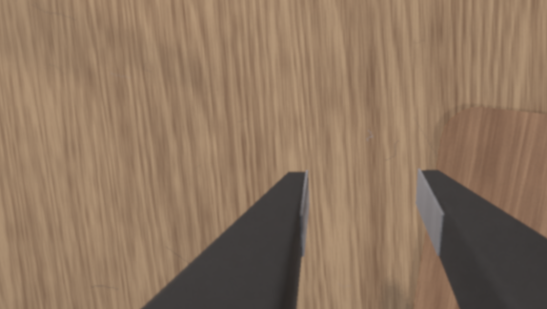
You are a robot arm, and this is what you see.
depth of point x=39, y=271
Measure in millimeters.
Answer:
~250 mm
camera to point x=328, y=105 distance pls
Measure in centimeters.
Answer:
~18.5 cm
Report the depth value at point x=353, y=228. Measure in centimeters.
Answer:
~19.1 cm
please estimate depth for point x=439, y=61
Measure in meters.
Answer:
~0.167 m
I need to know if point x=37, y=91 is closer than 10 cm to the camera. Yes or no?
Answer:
no
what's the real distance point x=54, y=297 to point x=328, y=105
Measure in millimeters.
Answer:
~198 mm
